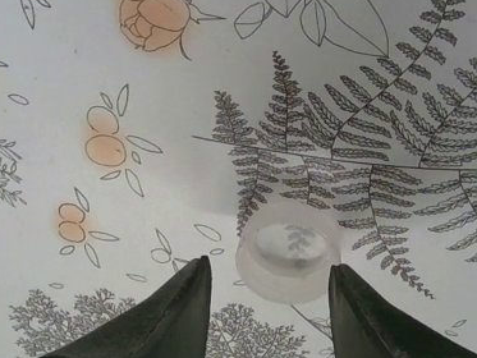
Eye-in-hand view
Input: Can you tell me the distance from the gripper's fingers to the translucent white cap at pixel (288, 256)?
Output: Roughly 0.8in
